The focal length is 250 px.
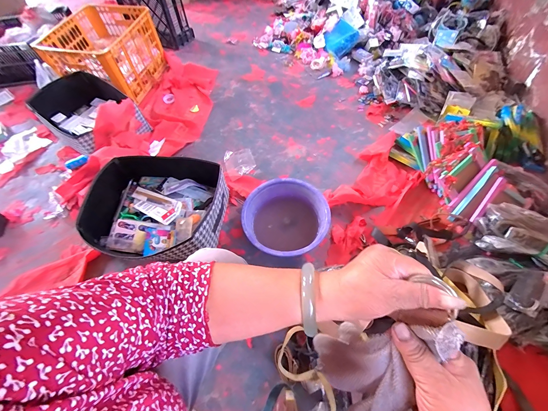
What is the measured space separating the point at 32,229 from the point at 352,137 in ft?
4.758

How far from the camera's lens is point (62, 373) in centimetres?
16.8

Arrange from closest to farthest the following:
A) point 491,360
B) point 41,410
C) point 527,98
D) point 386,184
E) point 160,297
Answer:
point 41,410 → point 160,297 → point 491,360 → point 386,184 → point 527,98

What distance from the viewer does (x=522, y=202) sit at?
80.2 cm

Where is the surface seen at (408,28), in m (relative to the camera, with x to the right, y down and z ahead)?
(0.852, -1.124, 1.591)

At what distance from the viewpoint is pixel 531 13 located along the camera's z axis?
1.302 m

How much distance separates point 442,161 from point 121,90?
4.947ft

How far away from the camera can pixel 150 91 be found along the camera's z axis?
56.23 inches

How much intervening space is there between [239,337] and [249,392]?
0.539 meters

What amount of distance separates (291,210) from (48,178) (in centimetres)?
119.1

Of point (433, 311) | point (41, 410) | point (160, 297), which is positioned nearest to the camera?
point (41, 410)

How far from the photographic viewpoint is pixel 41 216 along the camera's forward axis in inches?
42.76

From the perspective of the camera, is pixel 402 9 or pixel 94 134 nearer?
pixel 94 134

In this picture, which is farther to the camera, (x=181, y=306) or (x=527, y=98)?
(x=527, y=98)

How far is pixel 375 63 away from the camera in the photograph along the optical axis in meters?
1.447

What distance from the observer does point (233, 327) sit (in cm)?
26.9

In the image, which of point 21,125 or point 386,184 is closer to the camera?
point 386,184

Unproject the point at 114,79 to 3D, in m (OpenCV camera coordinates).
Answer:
(-0.797, -0.631, 1.257)

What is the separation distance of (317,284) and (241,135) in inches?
41.69

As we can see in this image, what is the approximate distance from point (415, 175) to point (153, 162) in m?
1.030

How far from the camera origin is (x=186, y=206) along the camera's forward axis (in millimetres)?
922

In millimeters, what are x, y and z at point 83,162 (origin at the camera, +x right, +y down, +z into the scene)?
(-747, -167, 985)

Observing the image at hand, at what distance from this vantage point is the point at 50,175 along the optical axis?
1208 millimetres
